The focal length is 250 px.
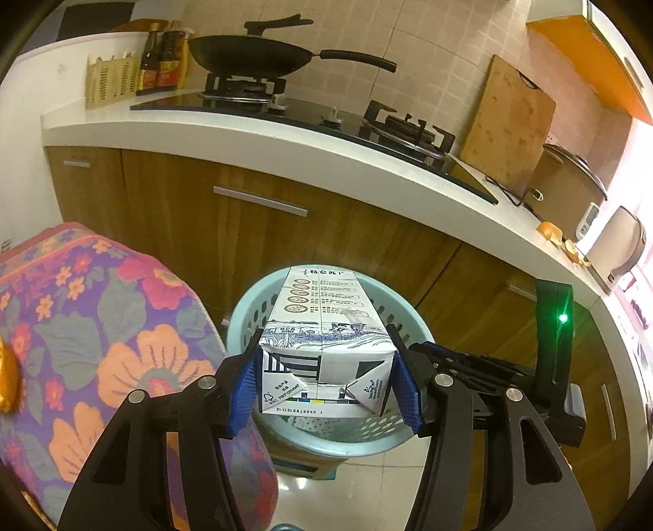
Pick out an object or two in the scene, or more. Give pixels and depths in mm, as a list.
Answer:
- pale blue perforated trash basket [241, 314]: 275 mm
- floral cloth [122, 347]: 145 mm
- white counter [285, 138]: 266 mm

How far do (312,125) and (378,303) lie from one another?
0.958 feet

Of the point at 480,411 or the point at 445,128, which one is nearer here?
the point at 480,411

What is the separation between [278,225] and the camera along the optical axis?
1.195ft

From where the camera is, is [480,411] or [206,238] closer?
[480,411]

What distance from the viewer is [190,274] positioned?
46.6cm

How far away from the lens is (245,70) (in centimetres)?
39.7

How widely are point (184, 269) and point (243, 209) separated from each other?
21.9 centimetres

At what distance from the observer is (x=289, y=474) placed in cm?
59.1

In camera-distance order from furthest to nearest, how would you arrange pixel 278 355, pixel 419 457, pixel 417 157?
pixel 419 457 → pixel 417 157 → pixel 278 355

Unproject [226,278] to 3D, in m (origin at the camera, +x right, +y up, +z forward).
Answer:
(-0.191, -0.015, 0.456)

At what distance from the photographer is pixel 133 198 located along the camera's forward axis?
0.36m

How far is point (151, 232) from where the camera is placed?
0.41 metres

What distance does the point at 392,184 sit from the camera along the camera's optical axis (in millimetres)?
280

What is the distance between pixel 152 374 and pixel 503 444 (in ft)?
0.68

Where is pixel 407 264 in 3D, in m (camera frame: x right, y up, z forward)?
(0.126, 0.010, 0.375)

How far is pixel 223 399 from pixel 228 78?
25.15 inches

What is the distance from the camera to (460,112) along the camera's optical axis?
0.64 meters
